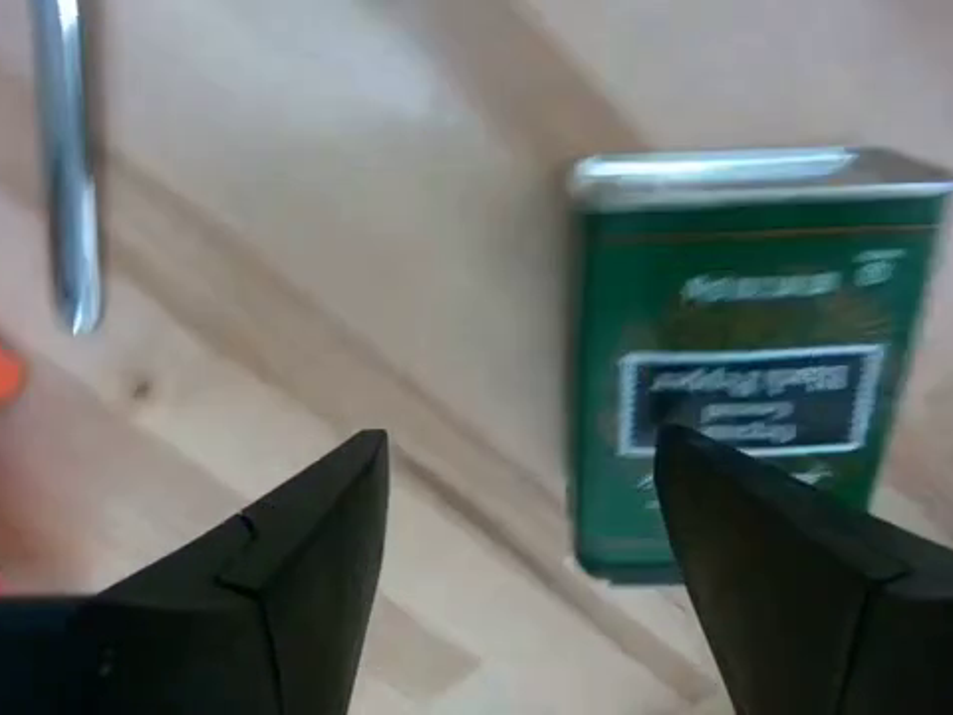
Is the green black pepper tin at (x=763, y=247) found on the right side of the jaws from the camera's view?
yes
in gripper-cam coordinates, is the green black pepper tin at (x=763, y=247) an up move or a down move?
up
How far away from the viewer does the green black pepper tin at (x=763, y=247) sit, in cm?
10.0
